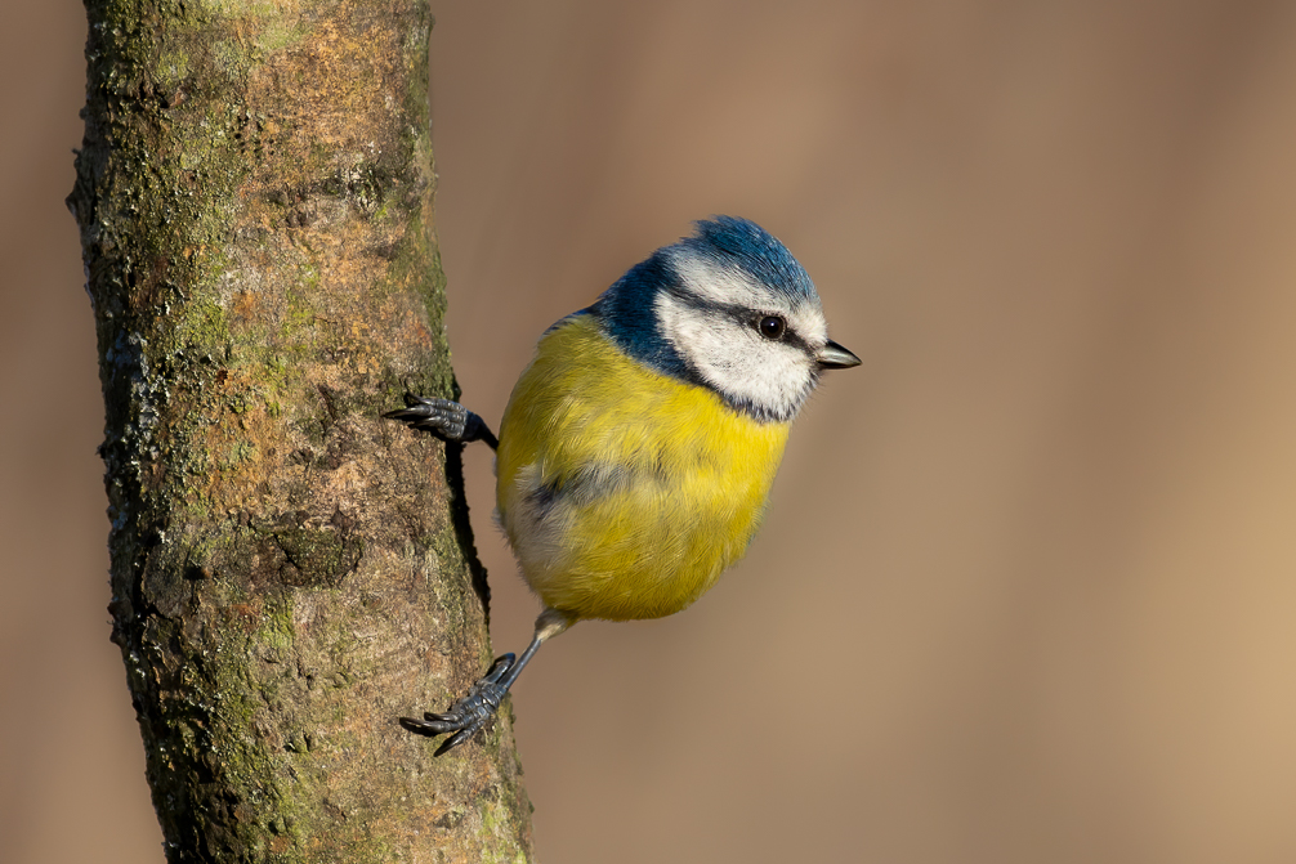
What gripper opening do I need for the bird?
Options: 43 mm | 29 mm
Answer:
43 mm
